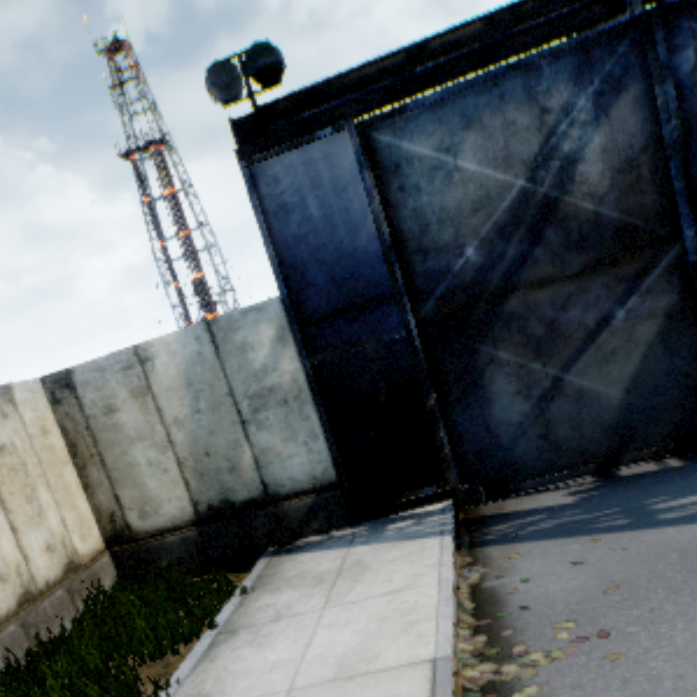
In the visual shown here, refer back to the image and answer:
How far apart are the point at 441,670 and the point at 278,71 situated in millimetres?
8584

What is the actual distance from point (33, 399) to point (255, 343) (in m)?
3.56

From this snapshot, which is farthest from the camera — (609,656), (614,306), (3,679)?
(614,306)

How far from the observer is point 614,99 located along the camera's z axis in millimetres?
10645

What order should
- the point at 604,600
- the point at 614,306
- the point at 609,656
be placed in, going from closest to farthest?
1. the point at 609,656
2. the point at 604,600
3. the point at 614,306

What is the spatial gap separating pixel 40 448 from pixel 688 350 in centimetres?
951

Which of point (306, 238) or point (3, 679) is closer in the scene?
point (3, 679)

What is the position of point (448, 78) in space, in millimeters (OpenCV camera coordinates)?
(1302, -3398, 10773)

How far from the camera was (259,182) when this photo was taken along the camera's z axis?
11.2 metres

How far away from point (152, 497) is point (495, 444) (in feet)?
17.9

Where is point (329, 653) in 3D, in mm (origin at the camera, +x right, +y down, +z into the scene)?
(-173, 2905, 6686)

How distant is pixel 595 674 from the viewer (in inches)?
211

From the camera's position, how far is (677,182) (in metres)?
10.6

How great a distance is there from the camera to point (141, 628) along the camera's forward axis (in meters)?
8.82

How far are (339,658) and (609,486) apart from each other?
5.20 m

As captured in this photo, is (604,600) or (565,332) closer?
(604,600)

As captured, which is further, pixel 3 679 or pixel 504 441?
pixel 504 441

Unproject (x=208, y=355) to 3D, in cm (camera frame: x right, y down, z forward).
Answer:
(-212, 17, 1146)

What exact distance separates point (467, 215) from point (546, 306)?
5.48 feet

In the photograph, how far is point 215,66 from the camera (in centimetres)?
1151

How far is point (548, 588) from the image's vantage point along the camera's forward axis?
23.7 feet

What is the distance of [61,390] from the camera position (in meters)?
11.8

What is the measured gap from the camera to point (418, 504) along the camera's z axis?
439 inches
